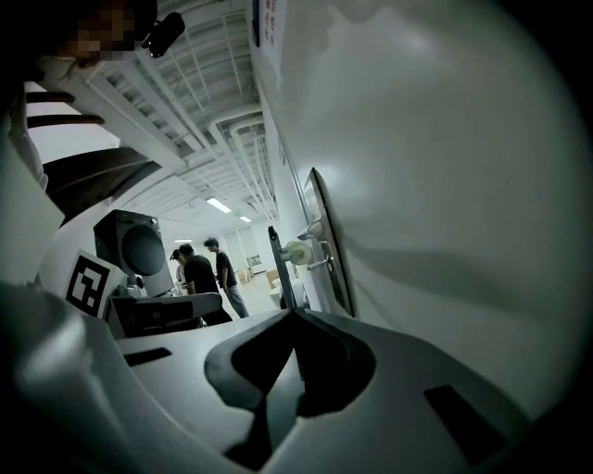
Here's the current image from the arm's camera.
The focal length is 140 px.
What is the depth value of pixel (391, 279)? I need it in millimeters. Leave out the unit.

135

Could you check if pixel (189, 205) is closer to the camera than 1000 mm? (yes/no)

No.

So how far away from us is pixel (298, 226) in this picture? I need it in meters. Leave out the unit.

0.876

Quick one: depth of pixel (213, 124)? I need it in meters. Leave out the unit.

0.943

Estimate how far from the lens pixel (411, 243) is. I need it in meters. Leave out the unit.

0.099

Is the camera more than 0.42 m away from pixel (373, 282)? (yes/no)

No.

